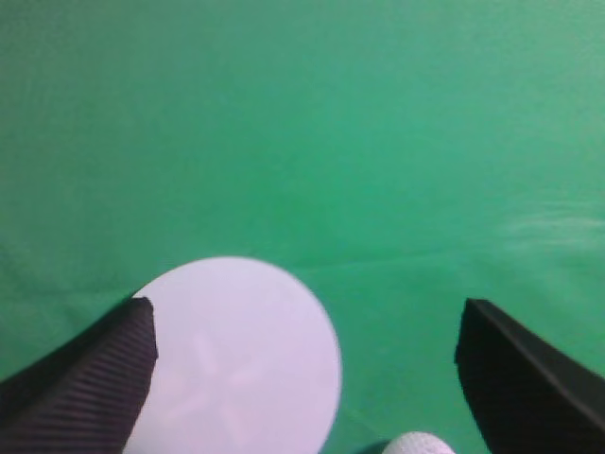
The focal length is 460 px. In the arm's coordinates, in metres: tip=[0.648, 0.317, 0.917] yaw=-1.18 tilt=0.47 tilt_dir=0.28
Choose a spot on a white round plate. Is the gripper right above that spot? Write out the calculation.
White round plate: pixel (241, 358)
Spot straight below the gripper: (295, 299)
Offset right in the picture ≈ -0.025 m
Offset up in the picture ≈ -0.027 m
Picture right, in the arm's axes = (cos(yaw), sin(yaw)) = (cos(-1.18), sin(-1.18)) = (0.381, -0.925)
Picture up, in the arm's axes = (-sin(yaw), cos(yaw)) = (0.925, 0.381)
Move = offset right × picture right + offset up × picture up = -0.025 × (0.381, -0.925) + (-0.027) × (0.925, 0.381) = (-0.035, 0.013) m
New position = tip + move = (0.648, 0.317) + (-0.035, 0.013) = (0.613, 0.330) m
Length of the move = √((-0.035)² + 0.013²) = 0.037 m
Lined up (within 0.02 m)? 0.037 ≥ 0.02, so no
